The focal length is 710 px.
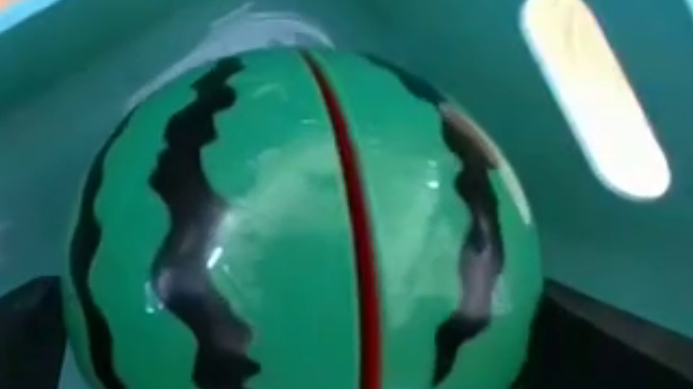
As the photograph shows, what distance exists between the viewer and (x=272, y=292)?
0.078 metres

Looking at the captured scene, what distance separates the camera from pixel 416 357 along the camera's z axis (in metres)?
0.082

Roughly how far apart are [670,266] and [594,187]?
0.015 m

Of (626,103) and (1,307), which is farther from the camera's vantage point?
(626,103)

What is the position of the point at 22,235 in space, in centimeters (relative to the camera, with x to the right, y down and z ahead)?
(-5.5, 0.7, 11.2)

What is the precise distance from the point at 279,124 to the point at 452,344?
3.2cm

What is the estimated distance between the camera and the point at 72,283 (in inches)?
3.31

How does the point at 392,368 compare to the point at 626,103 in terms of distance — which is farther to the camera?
the point at 626,103

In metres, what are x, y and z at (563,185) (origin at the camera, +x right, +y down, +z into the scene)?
(0.033, -0.001, 0.119)

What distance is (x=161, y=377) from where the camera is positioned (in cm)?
7.8

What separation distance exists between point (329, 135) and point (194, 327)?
0.027 meters

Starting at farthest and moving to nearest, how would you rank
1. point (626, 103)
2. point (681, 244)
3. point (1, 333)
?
point (626, 103) → point (681, 244) → point (1, 333)

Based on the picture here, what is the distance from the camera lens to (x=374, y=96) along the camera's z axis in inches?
3.53

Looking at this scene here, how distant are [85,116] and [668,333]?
0.089 m

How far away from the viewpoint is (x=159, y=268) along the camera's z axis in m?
0.077

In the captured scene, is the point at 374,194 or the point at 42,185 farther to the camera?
the point at 42,185

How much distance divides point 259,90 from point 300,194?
0.016 m

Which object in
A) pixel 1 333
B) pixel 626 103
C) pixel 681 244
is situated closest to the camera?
pixel 1 333

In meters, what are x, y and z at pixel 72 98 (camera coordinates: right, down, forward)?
(-0.046, -0.016, 0.113)

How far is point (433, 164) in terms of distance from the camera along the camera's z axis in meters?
0.086

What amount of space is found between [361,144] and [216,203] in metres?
0.019

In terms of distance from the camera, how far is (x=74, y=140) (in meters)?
0.114

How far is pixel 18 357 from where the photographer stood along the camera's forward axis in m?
0.080
